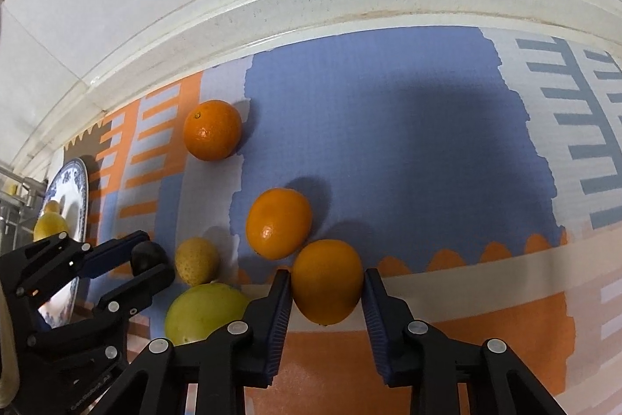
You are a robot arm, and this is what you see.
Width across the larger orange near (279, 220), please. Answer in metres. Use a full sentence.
The span of the larger orange near (279, 220) from edge to edge is 0.029 m.
